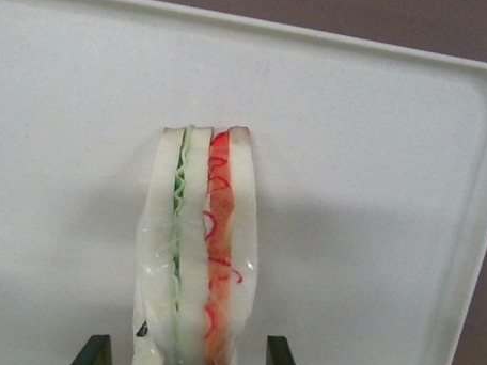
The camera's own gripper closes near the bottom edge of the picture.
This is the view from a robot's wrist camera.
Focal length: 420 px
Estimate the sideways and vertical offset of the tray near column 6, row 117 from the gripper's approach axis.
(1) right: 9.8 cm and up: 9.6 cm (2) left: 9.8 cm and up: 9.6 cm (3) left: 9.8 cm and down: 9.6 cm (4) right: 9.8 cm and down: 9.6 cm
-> (2)
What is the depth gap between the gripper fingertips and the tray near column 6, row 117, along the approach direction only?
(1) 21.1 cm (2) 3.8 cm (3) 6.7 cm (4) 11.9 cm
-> (3)
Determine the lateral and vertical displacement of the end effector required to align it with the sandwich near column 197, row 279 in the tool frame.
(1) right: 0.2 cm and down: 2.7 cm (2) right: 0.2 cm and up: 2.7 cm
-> (2)
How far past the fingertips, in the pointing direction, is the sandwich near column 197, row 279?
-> 0.9 cm
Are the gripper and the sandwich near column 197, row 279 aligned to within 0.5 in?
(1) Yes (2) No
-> (2)
